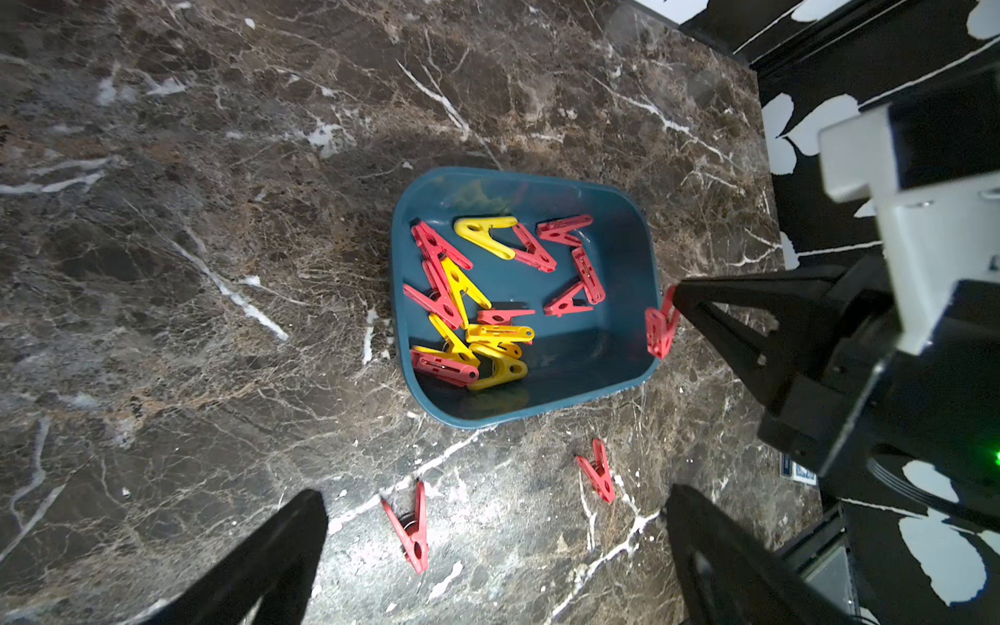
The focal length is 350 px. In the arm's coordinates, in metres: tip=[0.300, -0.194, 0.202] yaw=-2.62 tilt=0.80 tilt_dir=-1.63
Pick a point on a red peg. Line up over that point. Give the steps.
Red peg: pixel (588, 276)
Spot straight below the gripper: (366, 419)
Offset right in the image ≈ 0.203 m
Offset up in the image ≈ 0.118 m
Image right, in the arm's axes = (cos(yaw), sin(yaw)) = (cos(-2.62), sin(-2.62)) = (-0.867, -0.498)
Image up, in the arm's axes = (-sin(yaw), cos(yaw)) = (0.498, -0.867)
Move = offset right × image right + offset up × image up = 0.203 × (-0.867, -0.498) + 0.118 × (0.498, -0.867) = (-0.117, -0.203) m
Goal = tip + move = (0.300, -0.194) + (-0.117, -0.203) = (0.183, -0.397) m
Distance to move = √((-0.117)² + (-0.203)²) = 0.234 m
Already lined up (within 0.02 m)? 0.234 ≥ 0.02, so no
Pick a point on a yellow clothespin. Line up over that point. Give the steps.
Yellow clothespin: pixel (470, 226)
Spot straight below the gripper: (366, 419)
Offset right in the image ≈ 0.077 m
Offset up in the image ≈ 0.147 m
Image right, in the arm's axes = (cos(yaw), sin(yaw)) = (cos(-2.62), sin(-2.62)) = (-0.867, -0.498)
Image up, in the arm's axes = (-sin(yaw), cos(yaw)) = (0.498, -0.867)
Move = offset right × image right + offset up × image up = 0.077 × (-0.867, -0.498) + 0.147 × (0.498, -0.867) = (0.006, -0.166) m
Goal = tip + move = (0.300, -0.194) + (0.006, -0.166) = (0.306, -0.360) m
Distance to move = √(0.006² + (-0.166)²) = 0.166 m
Already lined up (within 0.02 m)? 0.166 ≥ 0.02, so no
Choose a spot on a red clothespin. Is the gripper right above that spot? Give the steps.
Red clothespin: pixel (599, 474)
Spot straight below the gripper: (366, 419)
Offset right in the image ≈ 0.221 m
Offset up in the image ≈ -0.063 m
Image right, in the arm's axes = (cos(yaw), sin(yaw)) = (cos(-2.62), sin(-2.62)) = (-0.867, -0.498)
Image up, in the arm's axes = (-sin(yaw), cos(yaw)) = (0.498, -0.867)
Move = offset right × image right + offset up × image up = 0.221 × (-0.867, -0.498) + (-0.063) × (0.498, -0.867) = (-0.223, -0.055) m
Goal = tip + move = (0.300, -0.194) + (-0.223, -0.055) = (0.077, -0.249) m
Distance to move = √((-0.223)² + (-0.055)²) = 0.230 m
Lined up (within 0.02 m)? 0.230 ≥ 0.02, so no
